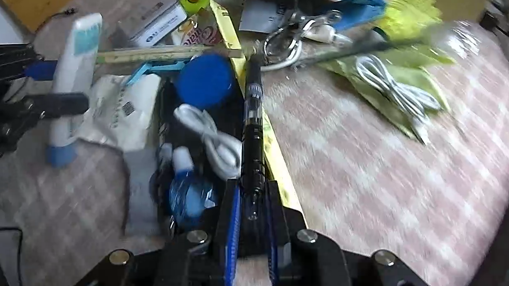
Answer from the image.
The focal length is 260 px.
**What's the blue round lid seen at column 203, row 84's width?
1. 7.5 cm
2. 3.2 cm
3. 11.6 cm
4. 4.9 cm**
4. 4.9 cm

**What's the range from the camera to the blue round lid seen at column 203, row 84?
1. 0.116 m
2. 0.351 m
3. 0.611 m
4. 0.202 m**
4. 0.202 m

